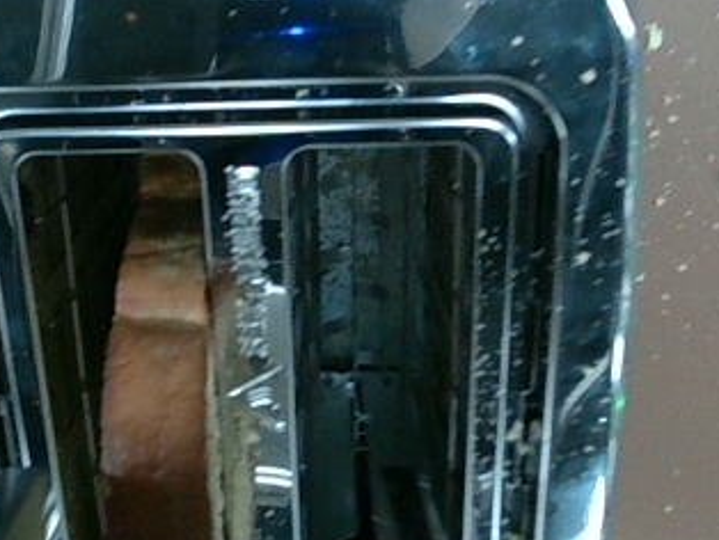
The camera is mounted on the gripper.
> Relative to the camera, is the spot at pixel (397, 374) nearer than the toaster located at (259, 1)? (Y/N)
N
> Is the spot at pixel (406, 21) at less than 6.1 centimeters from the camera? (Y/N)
N
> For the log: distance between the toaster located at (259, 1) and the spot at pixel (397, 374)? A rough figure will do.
I'd say 9 centimeters.
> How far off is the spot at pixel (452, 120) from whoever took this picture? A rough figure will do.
16 centimeters from the camera.
